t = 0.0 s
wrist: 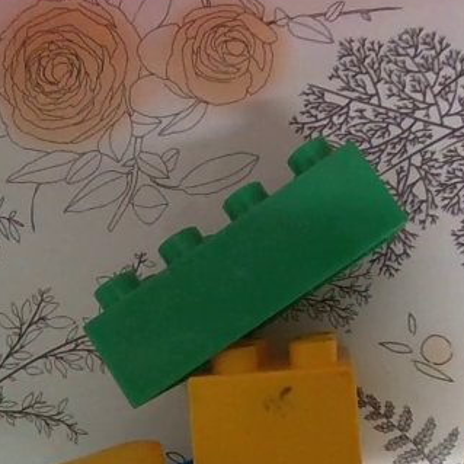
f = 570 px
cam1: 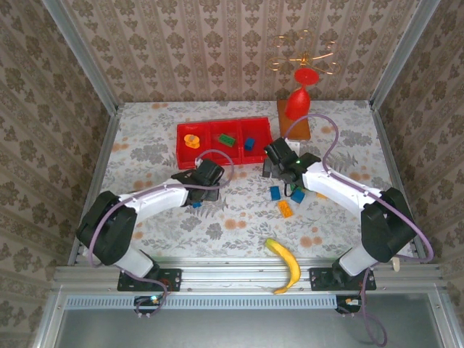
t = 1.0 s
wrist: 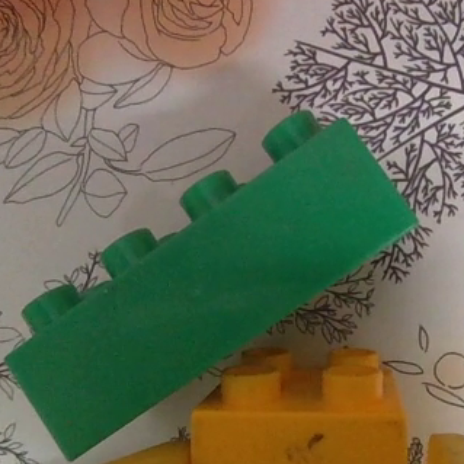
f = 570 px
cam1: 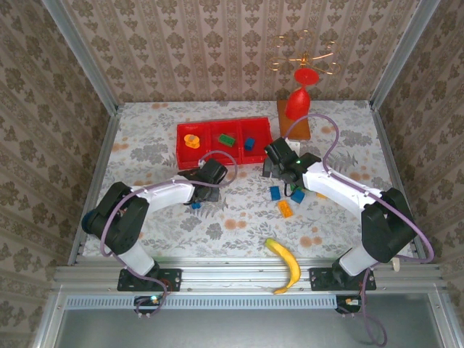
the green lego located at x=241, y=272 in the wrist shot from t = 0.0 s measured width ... 2 cm.
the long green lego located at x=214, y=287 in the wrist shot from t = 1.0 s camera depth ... 8 cm.
